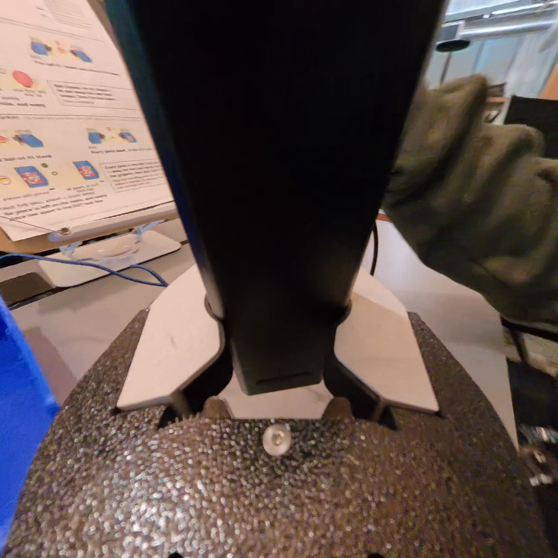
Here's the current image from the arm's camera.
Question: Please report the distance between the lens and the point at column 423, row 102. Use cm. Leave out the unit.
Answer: 19.0

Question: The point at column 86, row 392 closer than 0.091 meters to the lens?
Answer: Yes.

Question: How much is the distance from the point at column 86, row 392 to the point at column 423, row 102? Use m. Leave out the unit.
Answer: 0.273

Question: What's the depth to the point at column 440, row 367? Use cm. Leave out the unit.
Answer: 6.8

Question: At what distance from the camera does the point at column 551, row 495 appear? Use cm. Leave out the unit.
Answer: 19.2

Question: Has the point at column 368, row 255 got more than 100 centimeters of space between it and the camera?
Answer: No.

